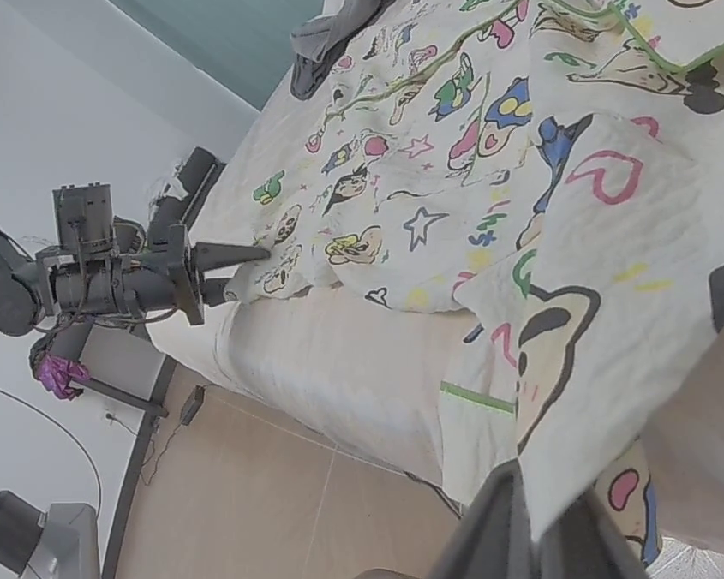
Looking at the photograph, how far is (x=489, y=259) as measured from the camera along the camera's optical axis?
169 mm

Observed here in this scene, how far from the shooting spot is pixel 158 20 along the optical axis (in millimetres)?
2469

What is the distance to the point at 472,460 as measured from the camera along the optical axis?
148mm

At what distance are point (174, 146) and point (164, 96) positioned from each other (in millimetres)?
323

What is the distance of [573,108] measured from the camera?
0.393 ft

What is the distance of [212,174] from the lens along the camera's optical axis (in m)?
2.880

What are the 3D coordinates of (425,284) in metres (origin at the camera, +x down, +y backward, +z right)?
(-0.002, -0.204, 0.028)

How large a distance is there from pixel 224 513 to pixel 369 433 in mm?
1475

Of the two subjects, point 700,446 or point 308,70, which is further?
point 308,70

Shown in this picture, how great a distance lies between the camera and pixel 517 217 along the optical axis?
16.6 centimetres

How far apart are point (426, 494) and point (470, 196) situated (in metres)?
0.716

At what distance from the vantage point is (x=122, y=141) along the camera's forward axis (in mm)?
2690

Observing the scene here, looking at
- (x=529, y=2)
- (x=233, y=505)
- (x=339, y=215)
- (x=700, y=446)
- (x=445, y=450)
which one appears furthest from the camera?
(x=233, y=505)

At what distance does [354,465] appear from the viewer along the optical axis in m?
0.996

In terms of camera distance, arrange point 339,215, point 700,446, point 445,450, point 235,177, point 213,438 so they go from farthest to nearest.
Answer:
point 213,438 → point 235,177 → point 339,215 → point 445,450 → point 700,446

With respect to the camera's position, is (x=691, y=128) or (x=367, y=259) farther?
(x=367, y=259)

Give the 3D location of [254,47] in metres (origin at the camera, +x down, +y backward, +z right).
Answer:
(-1.349, -2.431, -0.693)

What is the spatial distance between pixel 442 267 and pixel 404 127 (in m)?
0.166

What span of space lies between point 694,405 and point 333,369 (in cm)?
20.6

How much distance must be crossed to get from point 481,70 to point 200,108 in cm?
301.8

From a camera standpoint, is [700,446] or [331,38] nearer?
[700,446]

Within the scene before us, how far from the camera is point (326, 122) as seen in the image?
19.38 inches

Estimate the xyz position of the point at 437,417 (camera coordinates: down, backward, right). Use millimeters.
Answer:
(53, -181, 29)
